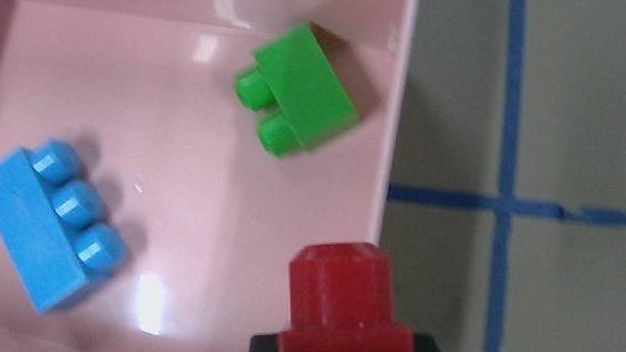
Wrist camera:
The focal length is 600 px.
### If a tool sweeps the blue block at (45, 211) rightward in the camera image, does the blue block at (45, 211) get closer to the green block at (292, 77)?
Yes.

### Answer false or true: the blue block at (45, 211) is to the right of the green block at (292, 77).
False.

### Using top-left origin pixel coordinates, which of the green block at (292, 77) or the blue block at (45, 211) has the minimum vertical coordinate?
The green block.

